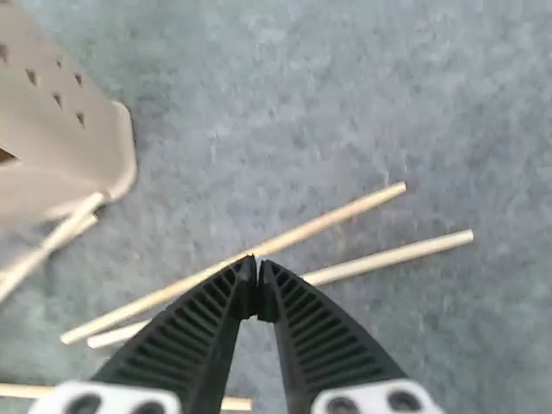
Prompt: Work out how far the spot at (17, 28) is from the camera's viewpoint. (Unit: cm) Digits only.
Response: 16.3

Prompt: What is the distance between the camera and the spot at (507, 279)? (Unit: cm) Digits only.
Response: 17.3

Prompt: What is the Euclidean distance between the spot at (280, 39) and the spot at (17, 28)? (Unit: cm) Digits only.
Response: 14.2

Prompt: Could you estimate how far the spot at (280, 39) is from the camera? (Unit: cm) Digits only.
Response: 24.7

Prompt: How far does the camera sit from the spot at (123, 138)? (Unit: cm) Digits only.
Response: 23.3

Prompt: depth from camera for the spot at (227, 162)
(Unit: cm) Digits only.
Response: 22.2

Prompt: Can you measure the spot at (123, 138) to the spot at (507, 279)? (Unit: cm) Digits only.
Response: 21.6

